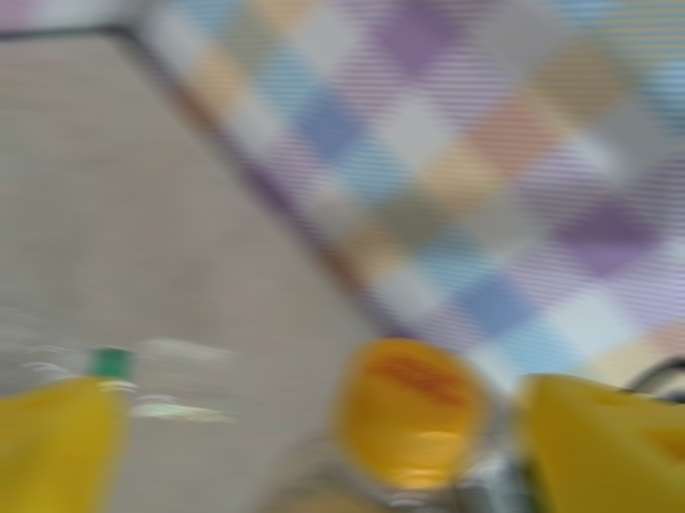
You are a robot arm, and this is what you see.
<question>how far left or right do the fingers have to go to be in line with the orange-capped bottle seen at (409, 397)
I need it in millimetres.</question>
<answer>Right 19mm.</answer>
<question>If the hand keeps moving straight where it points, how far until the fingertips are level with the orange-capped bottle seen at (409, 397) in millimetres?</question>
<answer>9mm.</answer>
